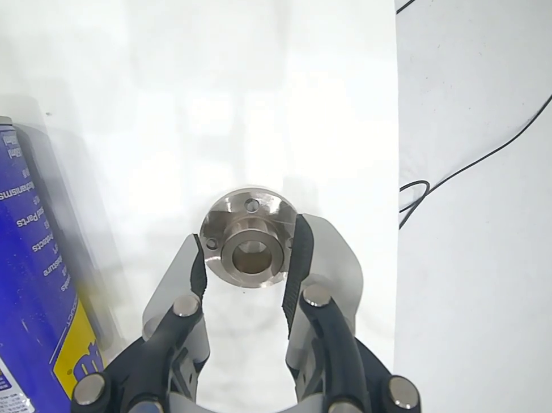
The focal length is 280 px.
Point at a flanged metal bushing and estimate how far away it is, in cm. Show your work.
Pixel: (245, 235)
Opposite edges: (238, 285), (253, 188)
Apparent span = sqrt((253 - 238)**2 + (285 - 188)**2) = 98 px
Real span ~ 4.9 cm
Distance from the camera = focal length * real span / apparent span = 280 * 4.9 / 98 = 14.0 cm
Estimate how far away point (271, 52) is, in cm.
12.0
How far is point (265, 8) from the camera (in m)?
0.113
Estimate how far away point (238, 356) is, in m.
0.183
